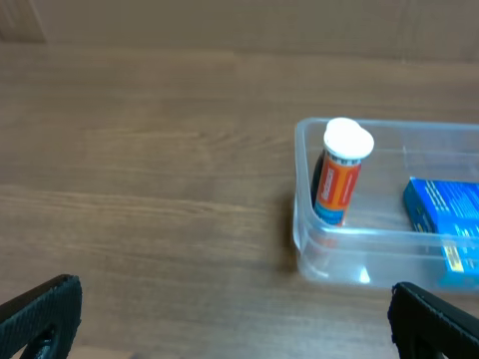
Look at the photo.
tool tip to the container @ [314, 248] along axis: 131 millimetres
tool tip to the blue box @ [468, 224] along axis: 181 millimetres
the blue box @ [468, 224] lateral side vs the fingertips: right
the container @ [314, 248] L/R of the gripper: right
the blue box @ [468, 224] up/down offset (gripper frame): down 97 millimetres
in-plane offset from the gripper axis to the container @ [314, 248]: right 62 millimetres and down 85 millimetres
